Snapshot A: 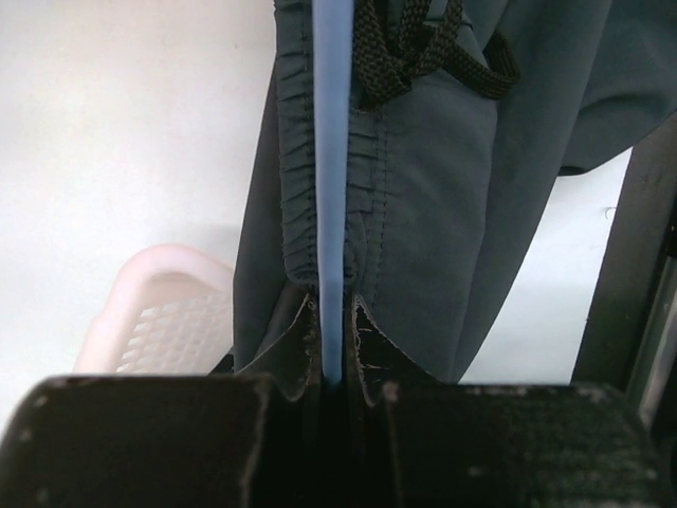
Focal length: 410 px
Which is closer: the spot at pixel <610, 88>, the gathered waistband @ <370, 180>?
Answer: the gathered waistband @ <370, 180>
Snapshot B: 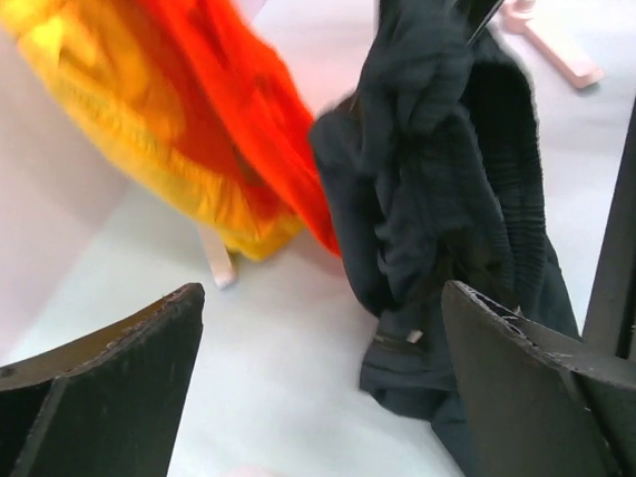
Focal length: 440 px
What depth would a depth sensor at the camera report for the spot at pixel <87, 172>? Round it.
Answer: 27 in
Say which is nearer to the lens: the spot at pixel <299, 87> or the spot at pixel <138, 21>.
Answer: the spot at pixel <138, 21>
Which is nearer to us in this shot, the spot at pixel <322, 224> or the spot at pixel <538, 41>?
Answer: the spot at pixel <322, 224>
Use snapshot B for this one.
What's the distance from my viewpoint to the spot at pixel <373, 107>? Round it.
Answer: 6 in
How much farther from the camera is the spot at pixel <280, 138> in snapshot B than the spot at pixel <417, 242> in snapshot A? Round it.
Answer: 8 in
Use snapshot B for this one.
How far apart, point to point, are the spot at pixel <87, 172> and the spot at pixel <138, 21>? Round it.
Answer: 15 in
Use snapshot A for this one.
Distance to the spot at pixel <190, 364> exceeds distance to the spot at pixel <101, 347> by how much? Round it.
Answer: 3 in
